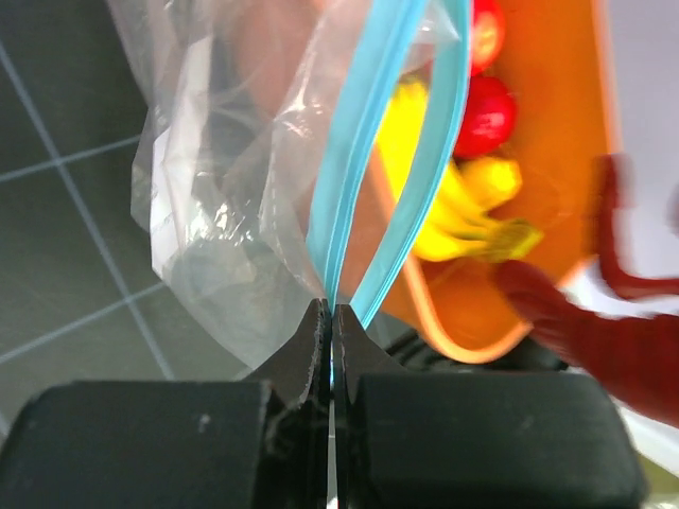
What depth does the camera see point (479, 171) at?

Approx. 42.1 cm

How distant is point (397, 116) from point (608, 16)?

Approx. 38.6 cm

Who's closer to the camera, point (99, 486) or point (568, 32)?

Point (99, 486)

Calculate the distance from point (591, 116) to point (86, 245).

Approx. 42.7 cm

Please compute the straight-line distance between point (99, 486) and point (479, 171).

Approx. 43.4 cm

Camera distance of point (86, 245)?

Approx. 29.4 cm

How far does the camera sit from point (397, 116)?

Approx. 33.8 cm

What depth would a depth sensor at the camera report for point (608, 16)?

Approx. 51.5 cm

